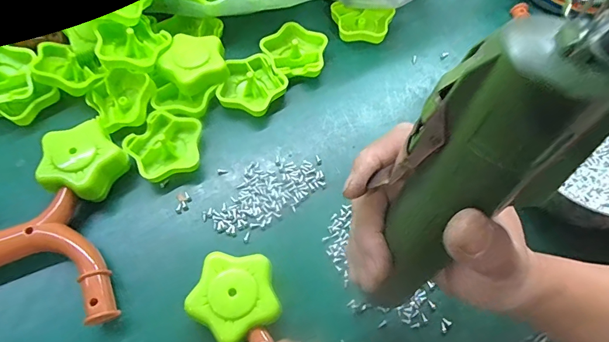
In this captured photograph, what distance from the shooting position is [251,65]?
406mm

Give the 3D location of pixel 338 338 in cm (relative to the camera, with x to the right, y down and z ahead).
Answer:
(2.6, 13.0, 31.1)

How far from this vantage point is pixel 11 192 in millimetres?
351

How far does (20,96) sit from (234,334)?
0.284m

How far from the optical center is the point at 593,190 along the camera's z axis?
0.327 metres

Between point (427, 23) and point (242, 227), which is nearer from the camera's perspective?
point (242, 227)

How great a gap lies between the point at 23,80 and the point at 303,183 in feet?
0.896

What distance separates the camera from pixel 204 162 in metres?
0.375

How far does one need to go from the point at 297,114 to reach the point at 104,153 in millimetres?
179

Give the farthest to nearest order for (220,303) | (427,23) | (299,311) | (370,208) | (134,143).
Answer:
1. (427,23)
2. (134,143)
3. (299,311)
4. (220,303)
5. (370,208)

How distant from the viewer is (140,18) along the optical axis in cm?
38.9

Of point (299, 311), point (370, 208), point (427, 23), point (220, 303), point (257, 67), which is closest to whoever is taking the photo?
point (370, 208)

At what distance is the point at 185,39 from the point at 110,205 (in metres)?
0.170

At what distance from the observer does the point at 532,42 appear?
118 mm

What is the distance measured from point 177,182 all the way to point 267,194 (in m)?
0.082

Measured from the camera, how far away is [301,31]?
0.428m

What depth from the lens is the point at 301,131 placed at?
1.301ft

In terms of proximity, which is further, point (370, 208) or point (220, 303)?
point (220, 303)

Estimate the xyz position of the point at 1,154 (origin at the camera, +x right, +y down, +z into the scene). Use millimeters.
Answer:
(-272, -15, 363)

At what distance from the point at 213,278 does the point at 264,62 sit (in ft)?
0.728

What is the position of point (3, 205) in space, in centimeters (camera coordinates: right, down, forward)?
(-25.7, 3.0, 34.6)

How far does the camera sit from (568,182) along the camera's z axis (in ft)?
1.084

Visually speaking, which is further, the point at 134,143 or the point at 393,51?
the point at 393,51
